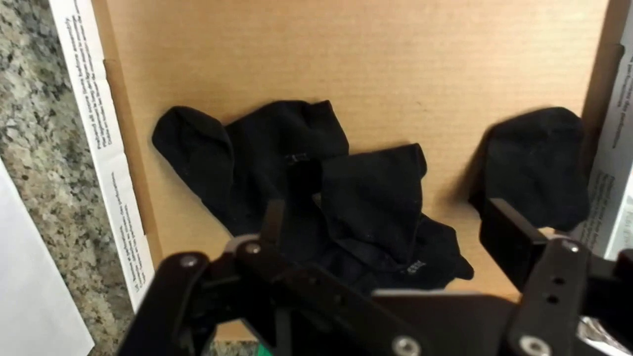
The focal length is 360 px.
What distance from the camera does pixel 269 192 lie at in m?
0.295

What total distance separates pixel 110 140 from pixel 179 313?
0.242m

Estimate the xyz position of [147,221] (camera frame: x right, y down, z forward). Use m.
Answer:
(-0.154, 0.038, 0.326)

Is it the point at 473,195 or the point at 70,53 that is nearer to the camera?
the point at 70,53

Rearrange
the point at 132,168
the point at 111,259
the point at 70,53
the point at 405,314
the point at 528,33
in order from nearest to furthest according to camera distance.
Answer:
the point at 405,314
the point at 70,53
the point at 528,33
the point at 132,168
the point at 111,259

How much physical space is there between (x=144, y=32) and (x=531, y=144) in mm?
315

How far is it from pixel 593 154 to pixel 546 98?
0.067m

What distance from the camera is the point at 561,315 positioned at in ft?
0.256

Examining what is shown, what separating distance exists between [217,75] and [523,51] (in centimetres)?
23.7

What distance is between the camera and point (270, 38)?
272mm

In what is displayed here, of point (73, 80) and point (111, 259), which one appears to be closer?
point (73, 80)

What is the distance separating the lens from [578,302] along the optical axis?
8.4cm

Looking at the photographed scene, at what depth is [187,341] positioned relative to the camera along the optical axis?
0.273ft

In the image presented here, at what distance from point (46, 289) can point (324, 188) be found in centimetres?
27.6

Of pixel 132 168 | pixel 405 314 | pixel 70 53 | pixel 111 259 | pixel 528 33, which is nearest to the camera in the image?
pixel 405 314

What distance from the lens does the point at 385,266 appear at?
1.062ft

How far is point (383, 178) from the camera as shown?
0.919 feet

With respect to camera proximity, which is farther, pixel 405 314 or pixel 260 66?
pixel 260 66

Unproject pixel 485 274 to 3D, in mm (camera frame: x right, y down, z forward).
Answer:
(165, 94, 358)

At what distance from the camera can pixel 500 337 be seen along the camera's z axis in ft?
0.258

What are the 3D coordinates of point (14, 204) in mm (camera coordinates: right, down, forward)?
(-262, 23, 312)

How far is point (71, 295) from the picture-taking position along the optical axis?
363 mm

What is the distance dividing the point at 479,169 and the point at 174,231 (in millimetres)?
279
